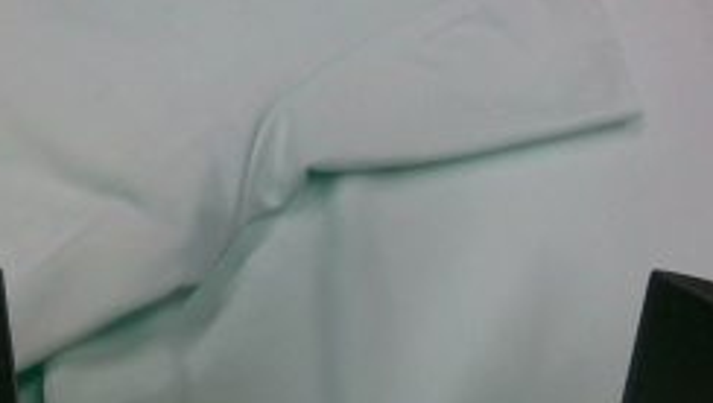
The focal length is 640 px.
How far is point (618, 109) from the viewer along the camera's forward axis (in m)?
0.179

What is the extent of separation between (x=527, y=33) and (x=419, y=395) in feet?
0.363

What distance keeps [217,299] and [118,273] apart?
22 mm

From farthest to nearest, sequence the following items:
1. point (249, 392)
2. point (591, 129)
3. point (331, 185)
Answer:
point (591, 129)
point (331, 185)
point (249, 392)

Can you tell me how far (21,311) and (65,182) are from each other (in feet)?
0.107

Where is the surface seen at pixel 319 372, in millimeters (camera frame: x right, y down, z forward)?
(-8, 35, 127)

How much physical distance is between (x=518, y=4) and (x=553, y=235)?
0.076m

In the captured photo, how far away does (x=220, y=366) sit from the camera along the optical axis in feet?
0.404

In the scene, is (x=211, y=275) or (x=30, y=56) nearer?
(x=211, y=275)

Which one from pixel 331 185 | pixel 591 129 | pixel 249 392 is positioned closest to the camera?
pixel 249 392

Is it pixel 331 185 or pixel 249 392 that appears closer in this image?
pixel 249 392

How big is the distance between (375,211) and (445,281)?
0.023 meters

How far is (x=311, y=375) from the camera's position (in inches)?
4.96

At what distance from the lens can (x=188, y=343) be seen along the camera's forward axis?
125 millimetres

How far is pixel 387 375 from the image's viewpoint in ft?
0.423

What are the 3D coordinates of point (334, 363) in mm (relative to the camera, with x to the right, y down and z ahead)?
(-5, 33, 128)

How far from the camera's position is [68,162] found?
142mm

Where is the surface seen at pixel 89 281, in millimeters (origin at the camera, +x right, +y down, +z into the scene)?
(-57, 17, 127)

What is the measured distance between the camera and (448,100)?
17.1 centimetres

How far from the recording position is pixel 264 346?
0.127 m

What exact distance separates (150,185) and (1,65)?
5.4 cm

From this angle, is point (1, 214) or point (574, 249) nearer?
point (1, 214)

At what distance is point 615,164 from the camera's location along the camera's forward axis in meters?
0.169
